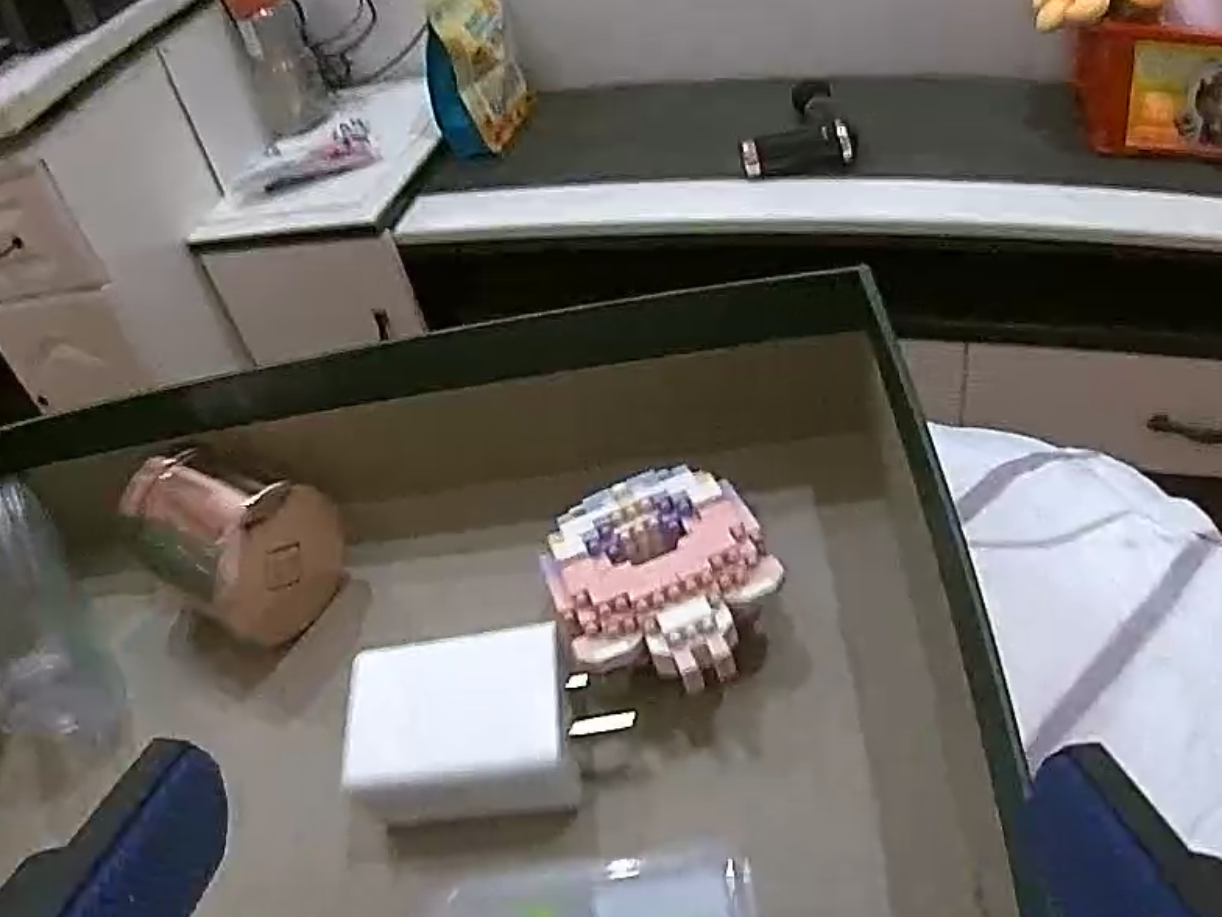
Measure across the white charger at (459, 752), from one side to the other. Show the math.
Real size: about 4.2 cm
Edge pixels: (445, 638), (468, 820)
Size in the image = sqrt((468 - 445)^2 + (820 - 638)^2) = 183 px
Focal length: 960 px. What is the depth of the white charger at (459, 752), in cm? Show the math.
Depth = focal length * real size / size in the image = 960 * 4.2 / 183 = 22.0 cm
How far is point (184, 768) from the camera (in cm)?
9.7
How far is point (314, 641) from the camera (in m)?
0.256
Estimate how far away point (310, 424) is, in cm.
26.8
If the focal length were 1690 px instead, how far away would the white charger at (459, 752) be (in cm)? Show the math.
Depth = focal length * real size / size in the image = 1690 * 4.2 / 183 = 38.8 cm
